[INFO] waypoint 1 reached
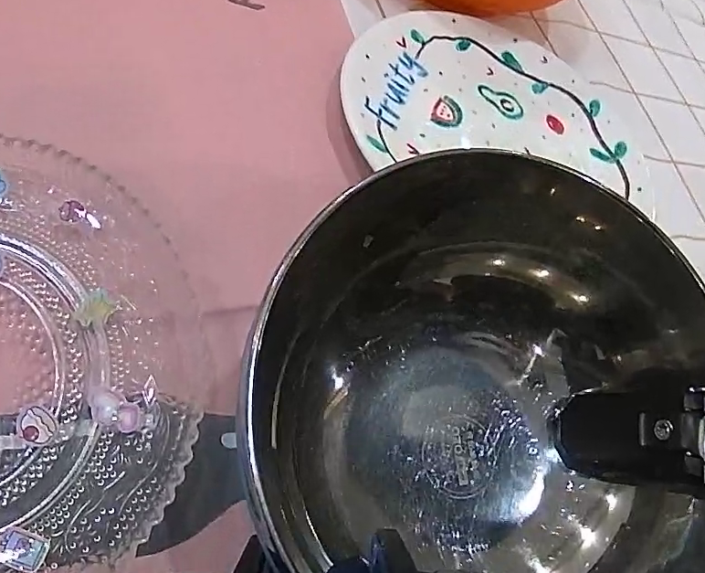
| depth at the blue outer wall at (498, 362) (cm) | 19 |
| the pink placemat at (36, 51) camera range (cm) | 25 |
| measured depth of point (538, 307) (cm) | 19 |
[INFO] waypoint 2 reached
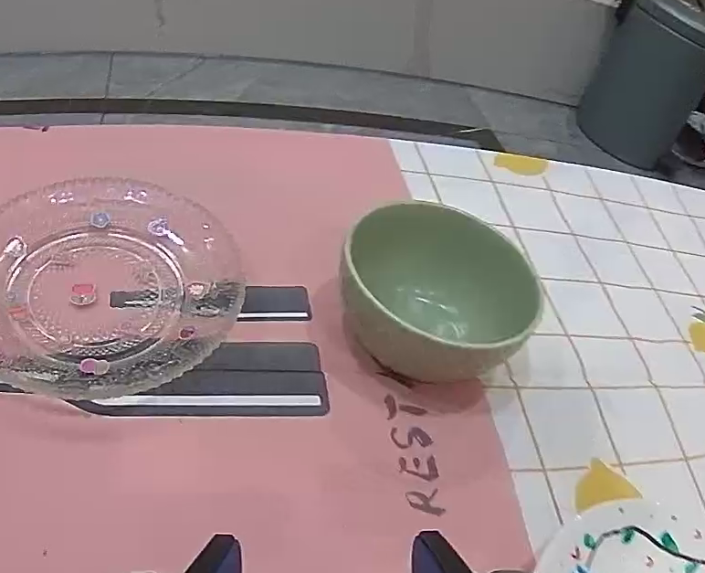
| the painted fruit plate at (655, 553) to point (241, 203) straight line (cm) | 30 |
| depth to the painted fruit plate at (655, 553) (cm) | 29 |
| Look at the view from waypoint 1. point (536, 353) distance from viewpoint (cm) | 19 |
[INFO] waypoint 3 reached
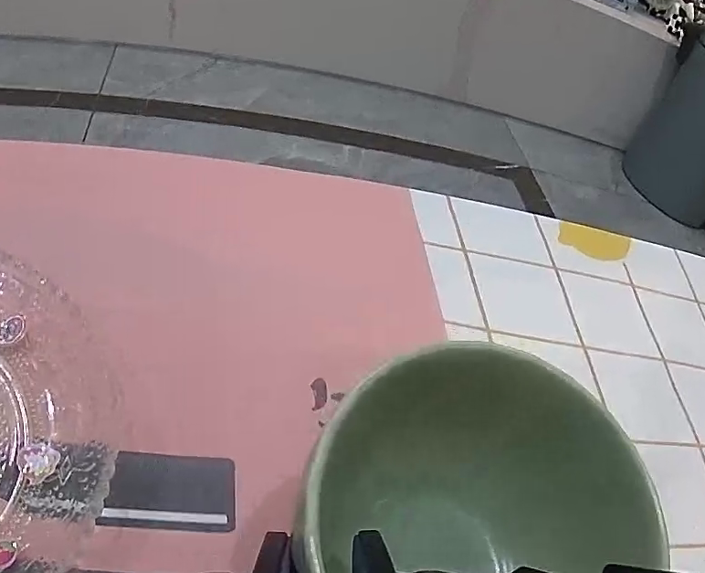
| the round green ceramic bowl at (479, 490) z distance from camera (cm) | 18 |
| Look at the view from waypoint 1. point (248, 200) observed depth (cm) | 24 |
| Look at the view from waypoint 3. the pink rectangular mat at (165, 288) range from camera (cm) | 25 |
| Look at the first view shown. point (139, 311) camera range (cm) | 21 |
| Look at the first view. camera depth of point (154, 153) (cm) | 24 |
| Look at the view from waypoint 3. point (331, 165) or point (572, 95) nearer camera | point (331, 165) |
